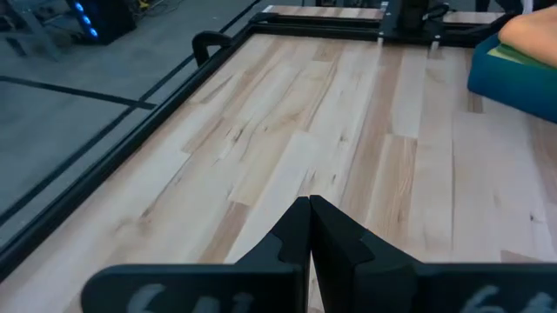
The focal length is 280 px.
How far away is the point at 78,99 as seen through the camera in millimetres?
2334

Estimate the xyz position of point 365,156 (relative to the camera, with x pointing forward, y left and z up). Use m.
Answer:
(0.388, -0.117, 0.005)

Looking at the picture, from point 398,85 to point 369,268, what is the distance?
1.650 ft

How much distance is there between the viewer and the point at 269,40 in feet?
2.224

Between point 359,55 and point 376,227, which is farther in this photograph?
point 359,55

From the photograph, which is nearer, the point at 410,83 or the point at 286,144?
the point at 286,144

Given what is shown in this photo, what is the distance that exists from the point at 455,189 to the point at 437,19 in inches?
16.91

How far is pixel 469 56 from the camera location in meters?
0.541

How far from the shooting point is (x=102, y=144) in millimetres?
1873

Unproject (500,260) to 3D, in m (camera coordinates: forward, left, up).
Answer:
(0.275, -0.217, -0.100)

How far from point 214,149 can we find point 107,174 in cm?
16.0

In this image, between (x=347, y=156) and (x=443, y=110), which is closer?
(x=347, y=156)

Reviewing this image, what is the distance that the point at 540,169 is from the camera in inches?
13.51

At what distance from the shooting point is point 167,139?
0.454m

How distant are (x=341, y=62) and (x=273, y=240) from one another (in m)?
0.561

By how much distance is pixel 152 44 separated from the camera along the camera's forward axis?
2.994m

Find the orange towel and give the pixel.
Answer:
(528, 34)

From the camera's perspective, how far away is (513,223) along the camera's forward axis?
0.300 meters
